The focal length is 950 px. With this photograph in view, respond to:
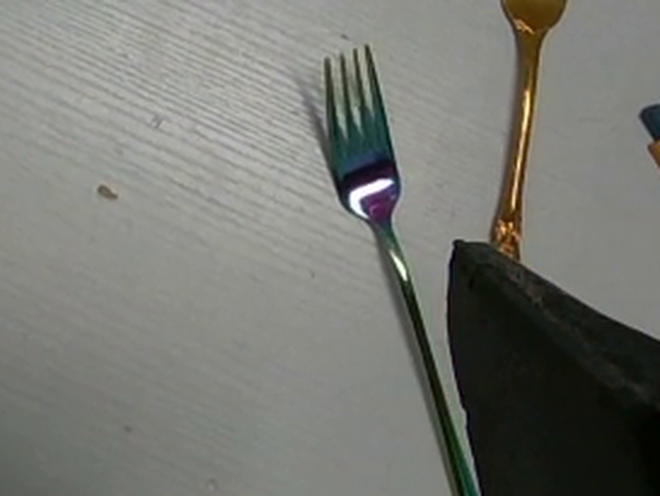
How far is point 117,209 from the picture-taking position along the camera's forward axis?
1.033ft

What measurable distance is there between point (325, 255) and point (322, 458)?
70mm

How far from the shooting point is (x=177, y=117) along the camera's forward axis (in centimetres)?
32.0

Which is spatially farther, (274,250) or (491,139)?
(491,139)

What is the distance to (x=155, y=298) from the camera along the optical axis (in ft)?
1.048

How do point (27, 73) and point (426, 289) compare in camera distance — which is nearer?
point (27, 73)

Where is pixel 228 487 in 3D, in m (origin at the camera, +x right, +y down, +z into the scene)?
(-0.035, 0.080, 0.329)

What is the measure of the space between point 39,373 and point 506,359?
0.723 feet

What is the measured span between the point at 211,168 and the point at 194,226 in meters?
0.021

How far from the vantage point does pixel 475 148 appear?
353 millimetres

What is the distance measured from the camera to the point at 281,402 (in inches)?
13.13

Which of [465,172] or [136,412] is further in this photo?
[465,172]

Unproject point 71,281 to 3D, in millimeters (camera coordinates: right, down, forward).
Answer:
(-86, 11, 311)

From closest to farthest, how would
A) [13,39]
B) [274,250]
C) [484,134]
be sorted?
1. [13,39]
2. [274,250]
3. [484,134]

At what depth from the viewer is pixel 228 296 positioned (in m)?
0.327

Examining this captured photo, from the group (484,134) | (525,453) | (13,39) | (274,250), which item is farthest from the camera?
(484,134)

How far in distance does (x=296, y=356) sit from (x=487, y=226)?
0.085m

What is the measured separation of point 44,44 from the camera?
0.306 meters

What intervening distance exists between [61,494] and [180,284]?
0.258 feet

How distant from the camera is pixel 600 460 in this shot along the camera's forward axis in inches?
3.77

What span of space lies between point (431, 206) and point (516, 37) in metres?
0.072

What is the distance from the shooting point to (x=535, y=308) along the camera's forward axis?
0.115 meters

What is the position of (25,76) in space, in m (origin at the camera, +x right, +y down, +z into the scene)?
(-0.102, -0.057, 0.304)
